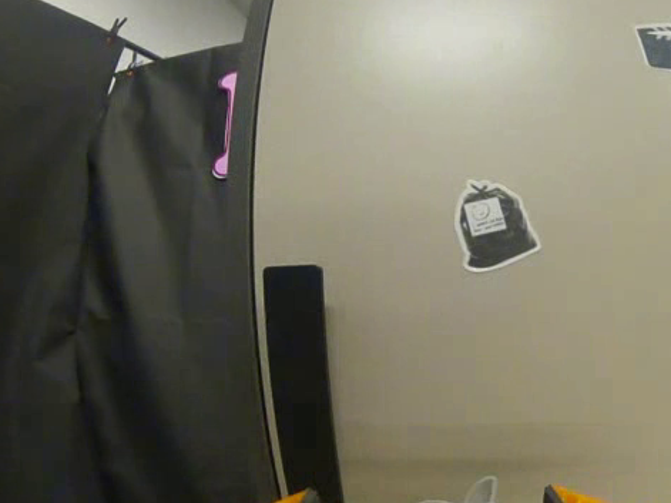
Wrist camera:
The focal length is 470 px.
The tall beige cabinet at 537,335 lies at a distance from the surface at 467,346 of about 3.7 cm.
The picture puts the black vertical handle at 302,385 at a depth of 22.8 cm.
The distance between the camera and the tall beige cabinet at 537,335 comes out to 21.7 cm.
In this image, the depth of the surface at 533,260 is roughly 22.1 cm.
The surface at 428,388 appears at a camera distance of 23.1 cm.
